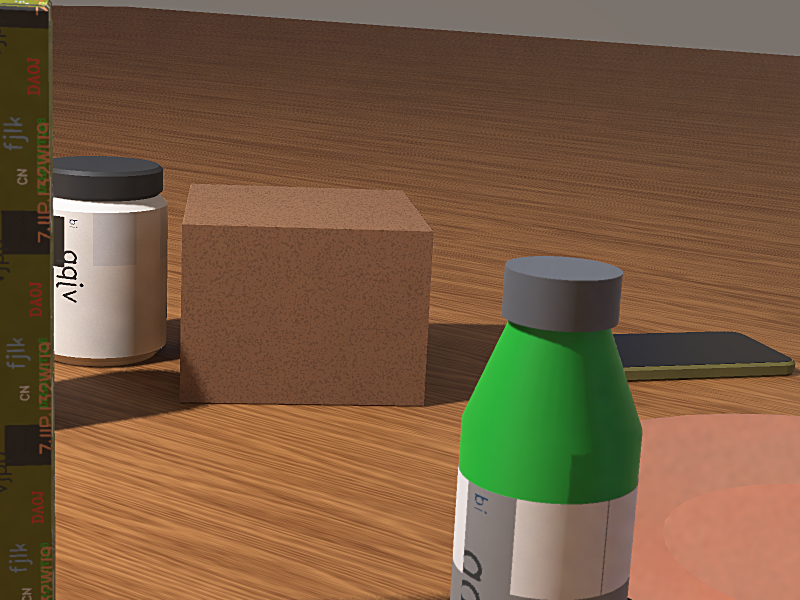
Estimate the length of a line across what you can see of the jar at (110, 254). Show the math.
True size: about 11.2 cm
Edge pixels: (110, 156), (110, 365)
Size in pixels = 365 - 156 = 209 px
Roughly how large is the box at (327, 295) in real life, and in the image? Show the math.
True size: about 11.9 cm
Edge pixels: (181, 293), (429, 298)
Size in pixels = sqrt((429 - 181)^2 + (298 - 293)^2) = 248 px
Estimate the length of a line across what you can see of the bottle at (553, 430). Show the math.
True size: about 4.6 cm
Edge pixels: (461, 424), (641, 437)
Size in pixels = sqrt((641 - 461)^2 + (437 - 424)^2) = 180 px
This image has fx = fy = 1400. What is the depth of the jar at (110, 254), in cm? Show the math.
Depth = focal length * true size / size in pixels = 1400 * 11.2 / 209 = 75.0 cm
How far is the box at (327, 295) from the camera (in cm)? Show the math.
Depth = focal length * true size / size in pixels = 1400 * 11.9 / 248 = 67.2 cm
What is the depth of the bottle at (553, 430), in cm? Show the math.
Depth = focal length * true size / size in pixels = 1400 * 4.6 / 180 = 35.8 cm
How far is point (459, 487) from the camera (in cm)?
36.7
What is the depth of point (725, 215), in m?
1.327
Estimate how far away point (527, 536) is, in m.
0.350
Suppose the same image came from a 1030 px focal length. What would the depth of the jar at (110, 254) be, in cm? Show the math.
Depth = focal length * true size / size in pixels = 1030 * 11.2 / 209 = 55.2 cm
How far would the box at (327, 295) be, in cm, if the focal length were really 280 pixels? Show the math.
Depth = focal length * true size / size in pixels = 280 * 11.9 / 248 = 13.4 cm
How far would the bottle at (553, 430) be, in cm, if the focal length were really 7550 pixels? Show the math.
Depth = focal length * true size / size in pixels = 7550 * 4.6 / 180 = 192.9 cm
